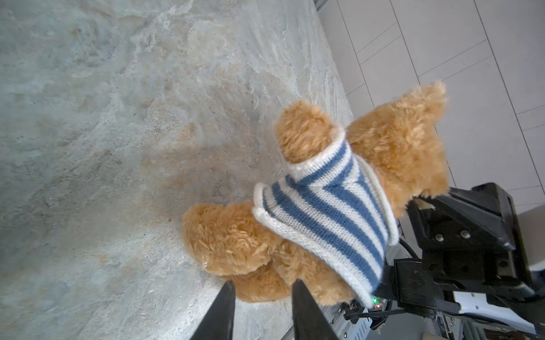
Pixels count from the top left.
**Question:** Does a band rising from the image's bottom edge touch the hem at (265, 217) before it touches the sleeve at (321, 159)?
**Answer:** yes

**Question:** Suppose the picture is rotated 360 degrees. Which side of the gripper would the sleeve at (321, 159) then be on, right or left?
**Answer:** right

